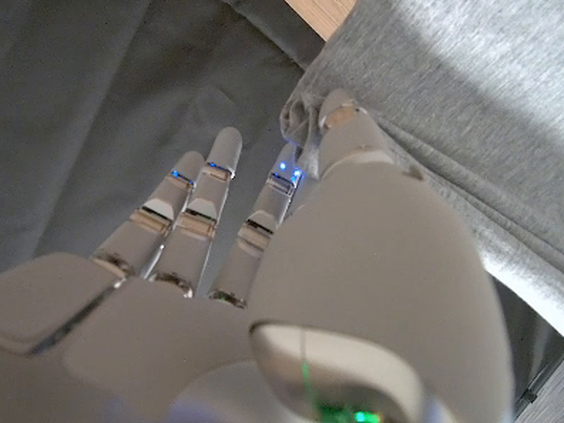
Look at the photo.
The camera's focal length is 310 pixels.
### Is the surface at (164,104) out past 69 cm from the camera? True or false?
false

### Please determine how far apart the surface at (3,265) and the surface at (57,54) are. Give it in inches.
10.7

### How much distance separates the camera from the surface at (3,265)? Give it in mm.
397

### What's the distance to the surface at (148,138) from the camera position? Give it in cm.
41.4

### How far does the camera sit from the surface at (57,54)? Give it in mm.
357

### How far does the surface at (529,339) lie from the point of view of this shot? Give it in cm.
85.5

